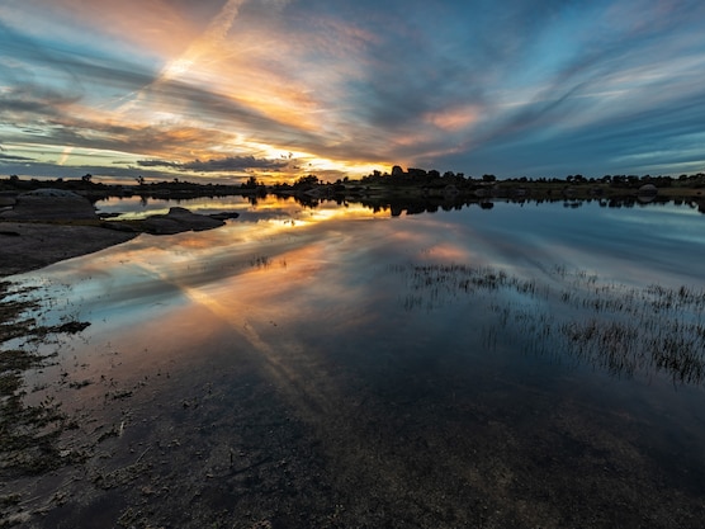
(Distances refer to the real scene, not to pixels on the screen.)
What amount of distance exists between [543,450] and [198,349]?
43.5 ft

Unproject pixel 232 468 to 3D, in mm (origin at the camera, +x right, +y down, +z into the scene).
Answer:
(-3013, 5128, 8991)

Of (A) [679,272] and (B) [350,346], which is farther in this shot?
(A) [679,272]

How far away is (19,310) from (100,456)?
15.3 m

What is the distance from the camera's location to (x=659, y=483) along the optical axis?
888cm

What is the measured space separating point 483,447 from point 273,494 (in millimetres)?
5726

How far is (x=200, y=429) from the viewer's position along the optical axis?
1043cm

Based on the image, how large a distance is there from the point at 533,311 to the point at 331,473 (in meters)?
16.5

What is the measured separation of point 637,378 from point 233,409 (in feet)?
48.9

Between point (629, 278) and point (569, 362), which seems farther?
point (629, 278)

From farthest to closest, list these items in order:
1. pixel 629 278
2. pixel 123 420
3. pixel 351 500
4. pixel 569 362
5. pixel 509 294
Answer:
pixel 629 278
pixel 509 294
pixel 569 362
pixel 123 420
pixel 351 500

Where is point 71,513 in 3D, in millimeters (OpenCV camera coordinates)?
(-5927, 5245, 7493)

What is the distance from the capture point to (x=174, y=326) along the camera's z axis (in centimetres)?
1803

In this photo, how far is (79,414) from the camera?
422 inches

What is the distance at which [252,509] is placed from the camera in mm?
7838

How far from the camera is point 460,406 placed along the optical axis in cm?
1195

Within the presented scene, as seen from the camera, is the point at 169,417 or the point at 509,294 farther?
the point at 509,294

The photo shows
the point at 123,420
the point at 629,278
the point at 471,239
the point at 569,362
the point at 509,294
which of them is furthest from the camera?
the point at 471,239

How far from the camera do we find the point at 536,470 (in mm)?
9209

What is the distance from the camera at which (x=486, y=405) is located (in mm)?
12018

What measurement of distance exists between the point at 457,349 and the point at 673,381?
7825mm

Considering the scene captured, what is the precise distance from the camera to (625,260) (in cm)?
3625

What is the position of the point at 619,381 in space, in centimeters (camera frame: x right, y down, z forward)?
(1007, 441, 1379)
